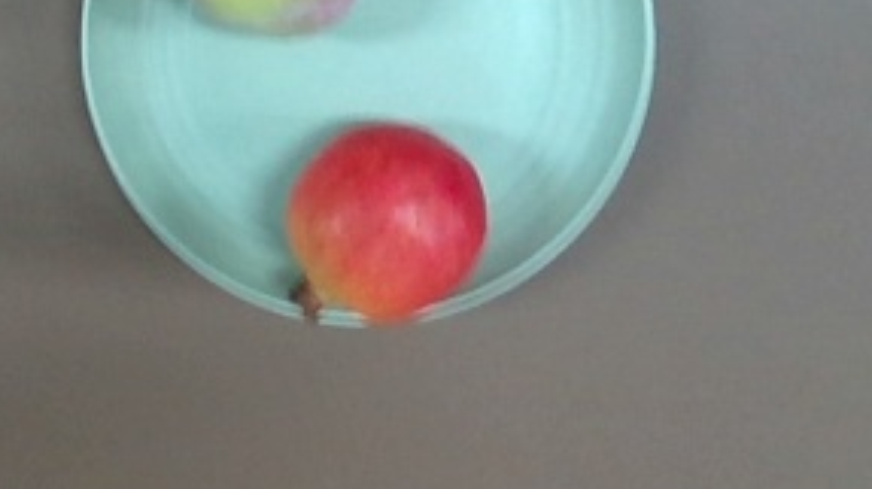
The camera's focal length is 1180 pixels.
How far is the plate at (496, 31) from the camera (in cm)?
46.7
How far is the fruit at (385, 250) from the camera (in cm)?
44.9
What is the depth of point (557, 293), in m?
0.500
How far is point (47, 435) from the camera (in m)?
0.547
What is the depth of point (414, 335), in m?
0.513
